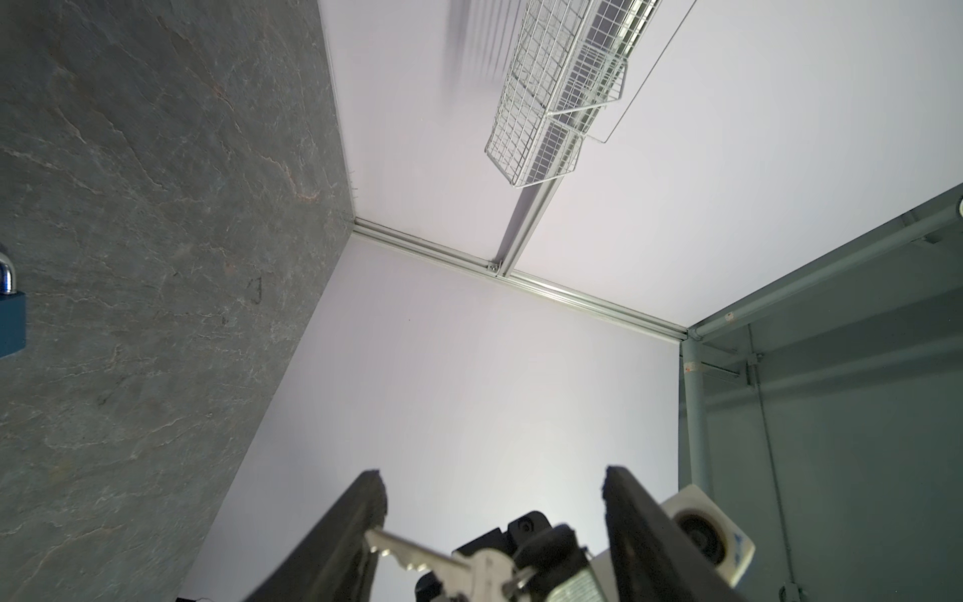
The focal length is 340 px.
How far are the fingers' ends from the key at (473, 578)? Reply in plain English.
The separation between the fingertips and the key at (473, 578) measures 0.019 m.
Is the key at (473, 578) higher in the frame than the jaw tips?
No.
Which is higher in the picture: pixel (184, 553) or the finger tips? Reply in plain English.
The finger tips are higher in the picture.
